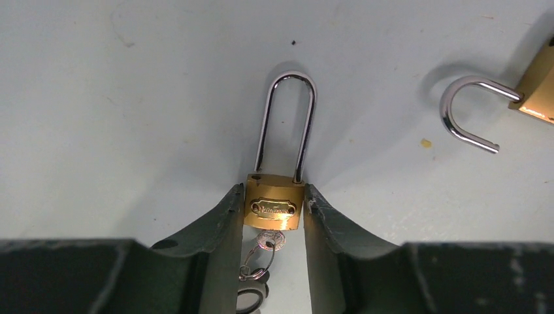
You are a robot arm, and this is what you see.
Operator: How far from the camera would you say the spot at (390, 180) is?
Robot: 0.149 m
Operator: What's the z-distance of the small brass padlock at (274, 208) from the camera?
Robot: 0.138 m
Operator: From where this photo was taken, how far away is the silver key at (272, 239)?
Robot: 0.158 m
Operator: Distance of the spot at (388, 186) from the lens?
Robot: 0.150 m
